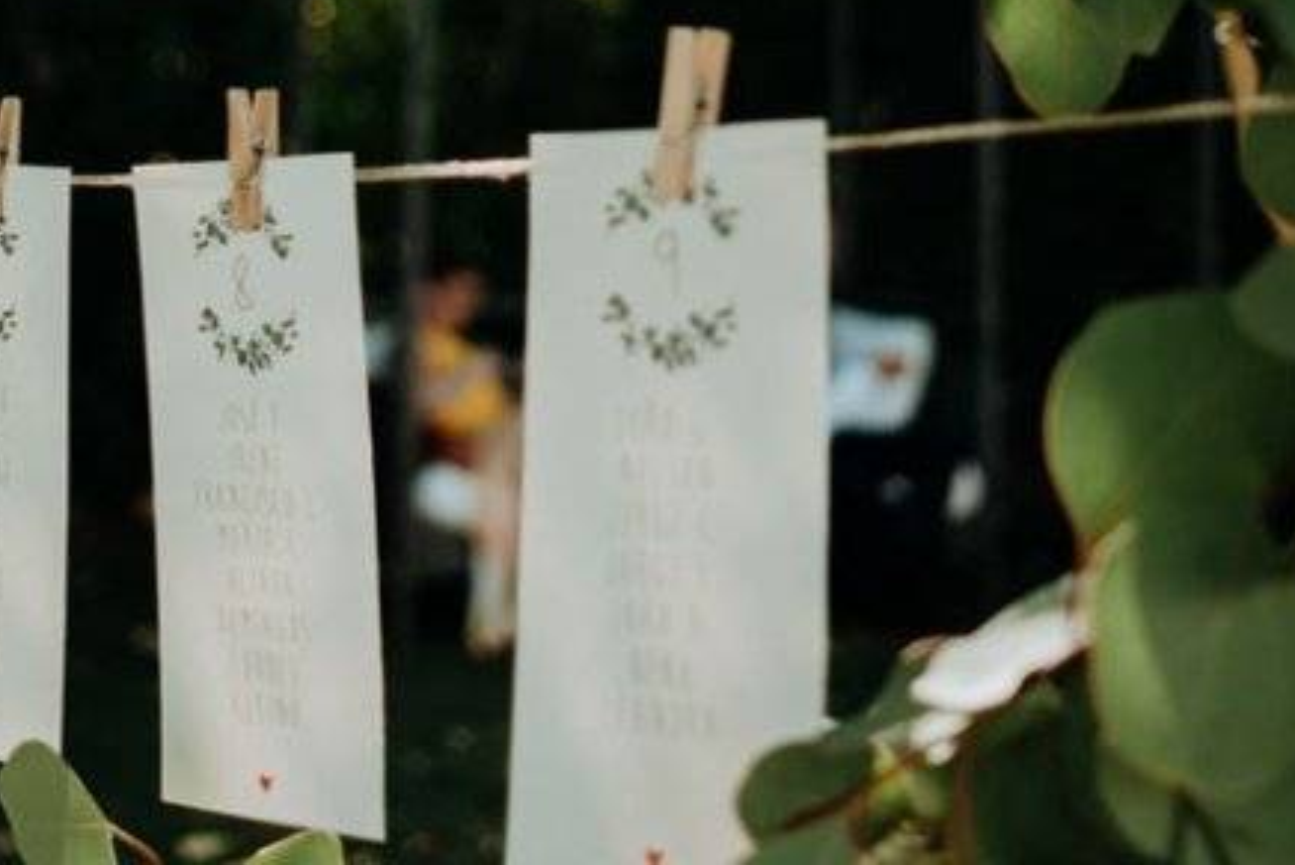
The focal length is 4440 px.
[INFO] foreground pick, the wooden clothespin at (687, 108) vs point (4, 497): The wooden clothespin at (687, 108).
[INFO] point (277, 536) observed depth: 1.42 m.
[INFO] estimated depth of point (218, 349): 1.44 m.
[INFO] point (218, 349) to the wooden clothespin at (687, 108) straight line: 0.21 m.
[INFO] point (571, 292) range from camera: 1.33 m.
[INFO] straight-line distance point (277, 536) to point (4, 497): 0.15 m.
